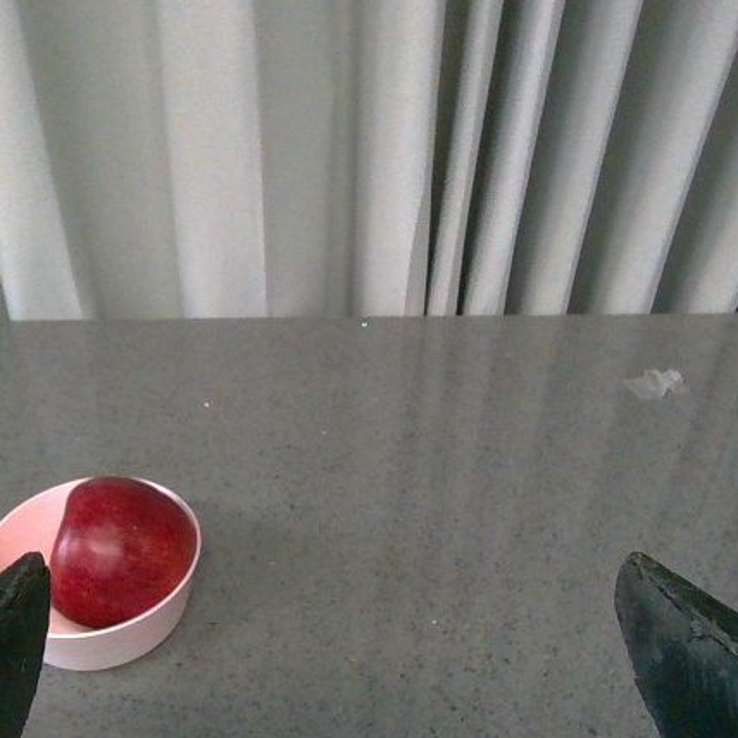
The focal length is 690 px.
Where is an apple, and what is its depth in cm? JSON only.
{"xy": [125, 547], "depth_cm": 35.0}
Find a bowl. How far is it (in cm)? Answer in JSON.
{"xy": [78, 647], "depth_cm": 34.4}
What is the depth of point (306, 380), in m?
0.63
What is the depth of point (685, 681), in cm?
8.5
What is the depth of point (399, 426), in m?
0.56
